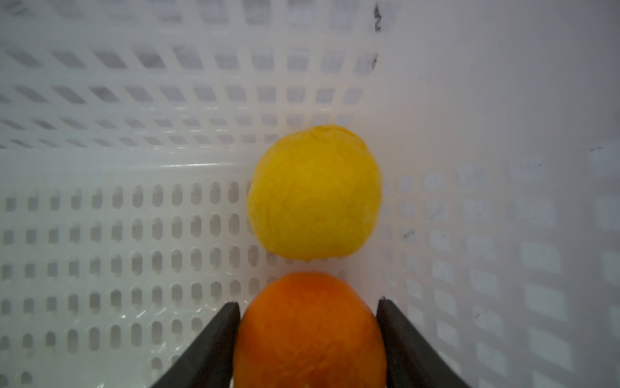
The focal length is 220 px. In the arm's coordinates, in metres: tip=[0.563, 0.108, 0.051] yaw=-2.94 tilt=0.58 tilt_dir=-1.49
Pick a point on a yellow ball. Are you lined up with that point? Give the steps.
Yellow ball: at (315, 189)
Where the gripper would land: (303, 311)
Error right in the image ≈ 0.003 m
Error up in the image ≈ 0.047 m
Image right, in the arm's axes = (cos(yaw), sin(yaw)) = (cos(-2.94), sin(-2.94)) = (-0.980, -0.200)
Image up, in the arm's axes = (-sin(yaw), cos(yaw)) = (0.200, -0.980)
Move = error right × image right + error up × image up = 0.003 × (-0.980, -0.200) + 0.047 × (0.200, -0.980) = (0.006, -0.047) m
Goal = tip + move = (0.563, 0.108) + (0.006, -0.047) = (0.569, 0.061) m
Distance to move = √(0.006² + (-0.047)²) = 0.047 m
Lined up (within 0.02 m)? 0.047 ≥ 0.02, so no
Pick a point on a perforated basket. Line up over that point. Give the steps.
Perforated basket: at (151, 94)
Where the gripper would land: (303, 311)
Error right in the image ≈ -0.055 m
Error up in the image ≈ 0.079 m
Image right, in the arm's axes = (cos(yaw), sin(yaw)) = (cos(-2.94), sin(-2.94)) = (-0.980, -0.200)
Image up, in the arm's axes = (-sin(yaw), cos(yaw)) = (0.200, -0.980)
Move = error right × image right + error up × image up = -0.055 × (-0.980, -0.200) + 0.079 × (0.200, -0.980) = (0.070, -0.066) m
Goal = tip + move = (0.563, 0.108) + (0.070, -0.066) = (0.633, 0.042) m
Distance to move = √(0.070² + (-0.066)²) = 0.096 m
Lined up to begin with (within 0.02 m)? 0.096 ≥ 0.02, so no
